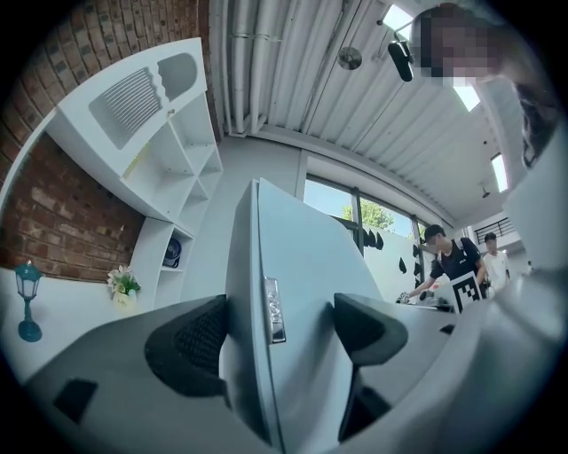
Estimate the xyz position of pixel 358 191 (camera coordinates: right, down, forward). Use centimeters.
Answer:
(127.4, -61.8, 209.0)

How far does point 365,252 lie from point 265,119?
7.675ft

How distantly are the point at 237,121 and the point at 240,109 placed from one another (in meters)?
0.141

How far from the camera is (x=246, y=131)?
1.423 metres

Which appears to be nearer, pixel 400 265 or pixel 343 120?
pixel 343 120

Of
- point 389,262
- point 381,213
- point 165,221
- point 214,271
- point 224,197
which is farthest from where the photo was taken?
point 381,213

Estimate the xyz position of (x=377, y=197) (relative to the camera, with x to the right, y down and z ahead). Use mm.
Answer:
(1694, -543, 2133)

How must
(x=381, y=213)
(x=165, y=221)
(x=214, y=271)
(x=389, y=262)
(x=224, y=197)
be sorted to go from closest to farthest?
(x=165, y=221)
(x=214, y=271)
(x=224, y=197)
(x=389, y=262)
(x=381, y=213)

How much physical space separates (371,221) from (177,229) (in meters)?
2.433

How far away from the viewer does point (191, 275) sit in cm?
96.7

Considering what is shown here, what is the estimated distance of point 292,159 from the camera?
5.361 feet

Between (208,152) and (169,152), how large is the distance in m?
0.314

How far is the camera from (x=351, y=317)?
0.228 ft

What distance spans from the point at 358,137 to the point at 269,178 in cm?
142.6

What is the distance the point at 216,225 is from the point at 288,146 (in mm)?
1424

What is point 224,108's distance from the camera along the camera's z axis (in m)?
1.213

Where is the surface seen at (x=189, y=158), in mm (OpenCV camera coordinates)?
(-676, -490, 774)

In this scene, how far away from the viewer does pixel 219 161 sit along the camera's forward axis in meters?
1.028

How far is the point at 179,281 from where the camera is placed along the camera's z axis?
0.760m

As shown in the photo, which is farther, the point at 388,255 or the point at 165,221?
the point at 388,255

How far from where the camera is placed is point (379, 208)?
2111 mm

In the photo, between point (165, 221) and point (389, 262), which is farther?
point (389, 262)

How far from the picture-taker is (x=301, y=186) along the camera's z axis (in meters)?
1.479
